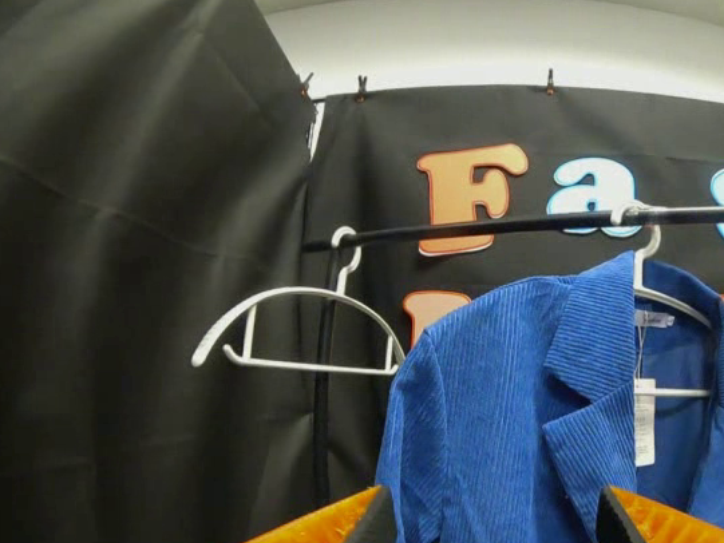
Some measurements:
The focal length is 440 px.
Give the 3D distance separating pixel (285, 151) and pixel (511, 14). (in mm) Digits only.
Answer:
1602
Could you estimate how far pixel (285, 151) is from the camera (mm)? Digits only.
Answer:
1056
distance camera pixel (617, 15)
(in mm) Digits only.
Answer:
1571
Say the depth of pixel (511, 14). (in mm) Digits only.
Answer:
1737
